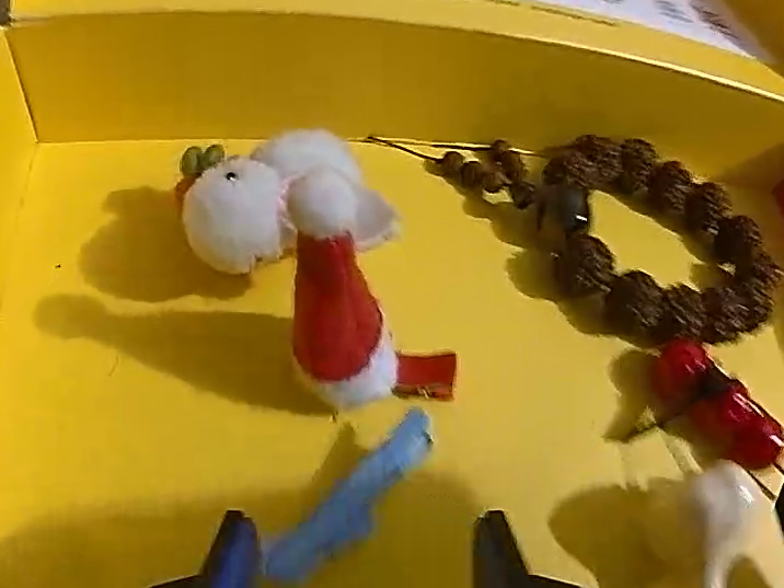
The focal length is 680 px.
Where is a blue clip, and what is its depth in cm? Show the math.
Location: (352, 502)
Endpoints: (272, 583), (432, 433)
Size in pixels = sqrt((432 - 272)**2 + (583 - 433)**2) = 219 px
Physical size ~ 5.7 cm
Distance = focal length * physical size / size in pixels = 680 * 5.7 / 219 = 17.7 cm
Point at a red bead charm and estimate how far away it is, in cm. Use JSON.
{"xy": [724, 403], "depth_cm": 18.8}
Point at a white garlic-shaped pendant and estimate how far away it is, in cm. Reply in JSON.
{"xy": [718, 523], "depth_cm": 15.4}
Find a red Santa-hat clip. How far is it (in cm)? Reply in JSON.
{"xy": [341, 326], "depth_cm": 15.4}
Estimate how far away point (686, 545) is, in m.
0.16
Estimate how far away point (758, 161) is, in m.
0.25
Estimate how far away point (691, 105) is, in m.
0.22
